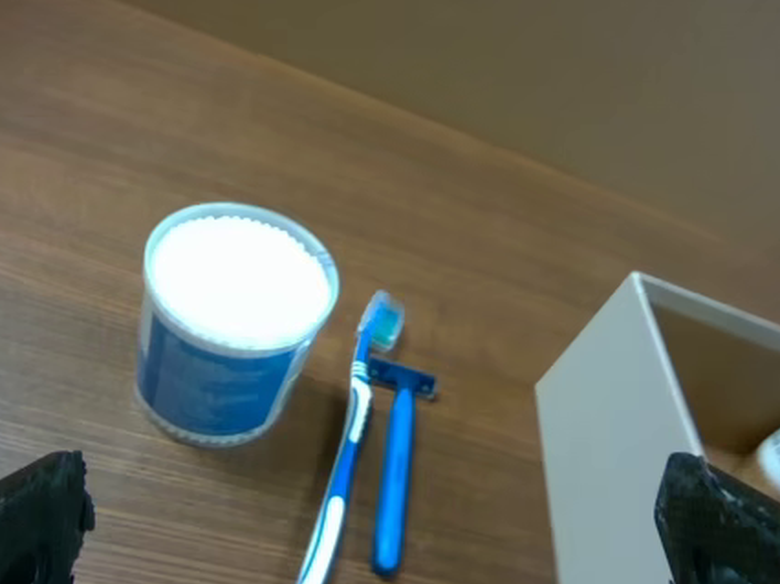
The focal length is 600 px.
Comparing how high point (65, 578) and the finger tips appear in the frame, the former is lower.
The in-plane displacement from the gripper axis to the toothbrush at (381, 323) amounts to 3 mm to the right and 114 mm down.
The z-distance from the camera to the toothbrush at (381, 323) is 360 mm.
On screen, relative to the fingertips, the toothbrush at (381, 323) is higher.
